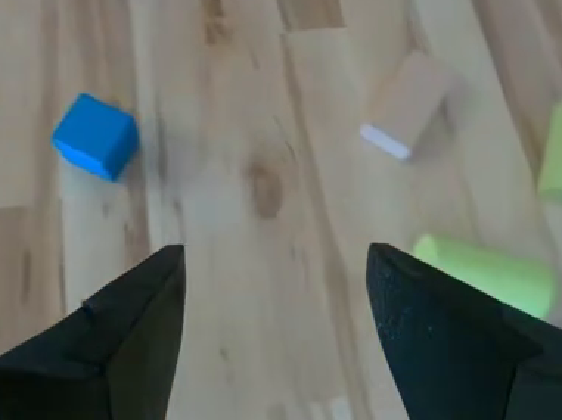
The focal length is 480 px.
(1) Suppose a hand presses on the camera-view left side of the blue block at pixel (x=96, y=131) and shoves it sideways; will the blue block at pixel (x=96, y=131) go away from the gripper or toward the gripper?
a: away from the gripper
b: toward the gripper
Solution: b
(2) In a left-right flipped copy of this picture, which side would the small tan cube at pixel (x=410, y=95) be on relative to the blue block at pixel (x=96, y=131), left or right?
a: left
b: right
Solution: a
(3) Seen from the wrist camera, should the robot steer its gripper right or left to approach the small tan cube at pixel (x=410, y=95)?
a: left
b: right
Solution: b
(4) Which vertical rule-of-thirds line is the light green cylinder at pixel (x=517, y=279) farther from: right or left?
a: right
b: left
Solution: b
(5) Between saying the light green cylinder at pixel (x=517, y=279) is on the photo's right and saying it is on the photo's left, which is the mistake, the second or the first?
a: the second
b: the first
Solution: a
